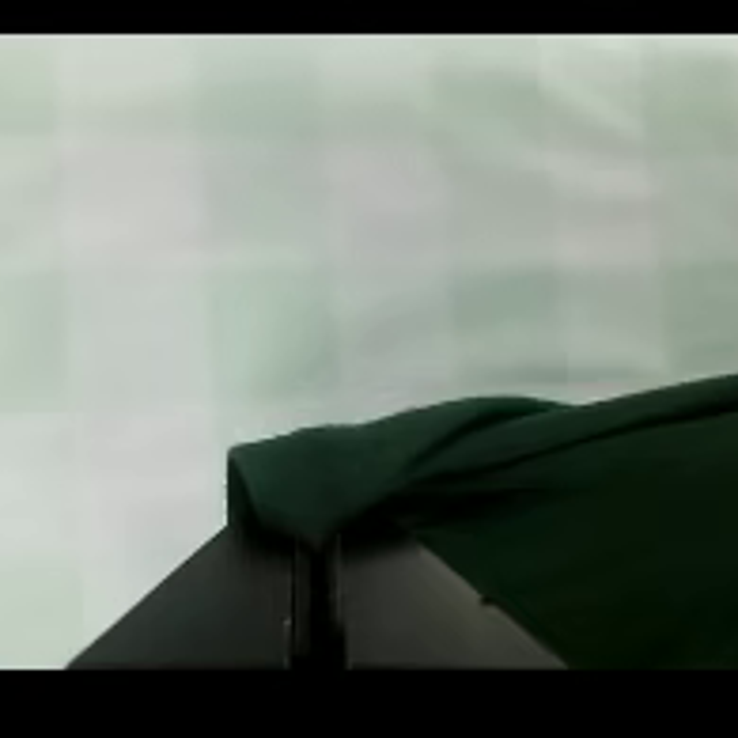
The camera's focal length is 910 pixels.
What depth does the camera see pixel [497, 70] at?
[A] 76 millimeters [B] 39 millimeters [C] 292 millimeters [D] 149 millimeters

C

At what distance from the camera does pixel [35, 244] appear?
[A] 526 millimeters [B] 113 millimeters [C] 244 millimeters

C

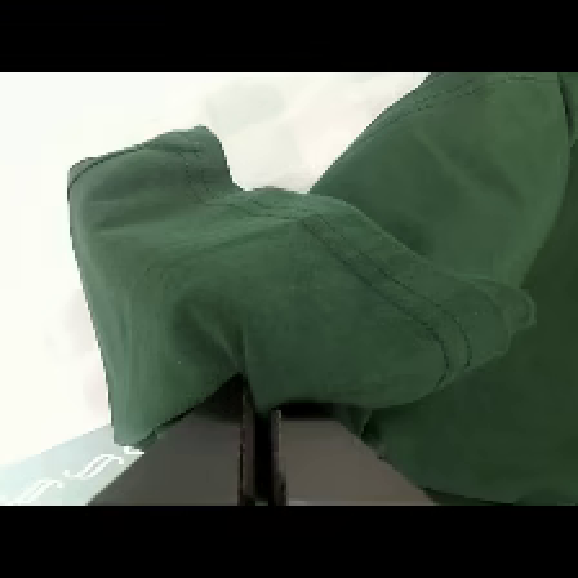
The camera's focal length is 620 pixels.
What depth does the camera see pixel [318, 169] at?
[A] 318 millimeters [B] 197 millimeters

A

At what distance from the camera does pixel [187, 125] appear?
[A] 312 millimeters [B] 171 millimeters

A

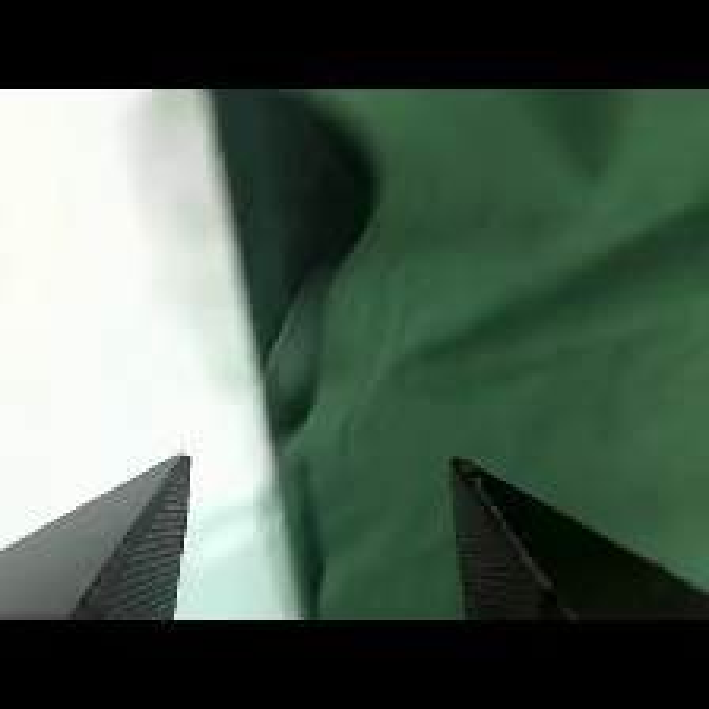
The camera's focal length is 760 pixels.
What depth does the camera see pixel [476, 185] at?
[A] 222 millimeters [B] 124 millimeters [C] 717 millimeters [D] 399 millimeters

A

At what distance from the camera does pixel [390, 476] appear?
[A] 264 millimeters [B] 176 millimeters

A

